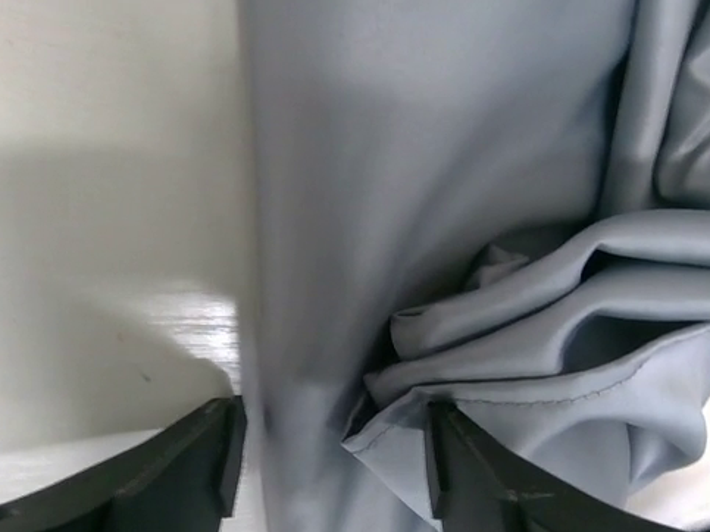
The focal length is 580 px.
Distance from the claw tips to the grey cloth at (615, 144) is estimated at 0.108 metres.
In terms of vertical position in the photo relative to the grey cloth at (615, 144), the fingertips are further down.
